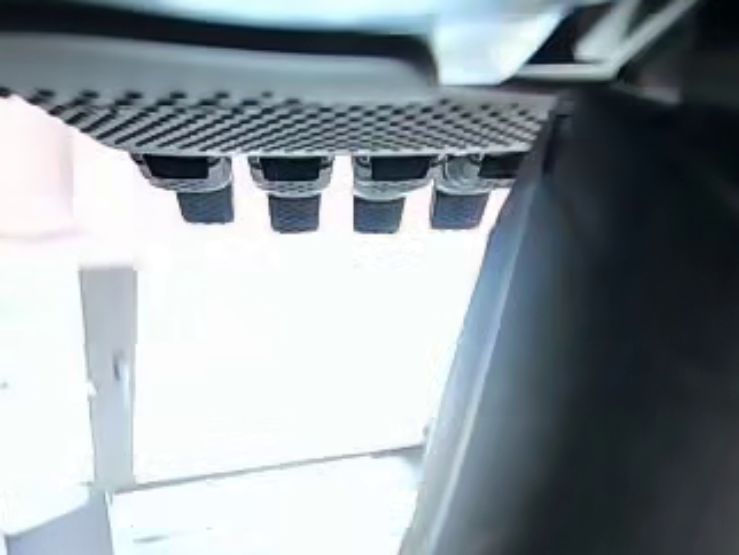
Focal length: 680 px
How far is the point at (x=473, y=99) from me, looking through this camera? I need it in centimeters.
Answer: It's roughly 6.3 cm from the lens.
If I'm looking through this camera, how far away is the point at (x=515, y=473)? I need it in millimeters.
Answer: Approximately 62 mm.
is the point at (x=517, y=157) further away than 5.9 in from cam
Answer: no
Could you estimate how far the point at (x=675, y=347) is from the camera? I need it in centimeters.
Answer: Close to 5.3 cm.
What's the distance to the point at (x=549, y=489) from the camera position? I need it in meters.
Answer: 0.060 m or so.
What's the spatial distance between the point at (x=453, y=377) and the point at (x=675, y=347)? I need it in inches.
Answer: approx 1.1 in
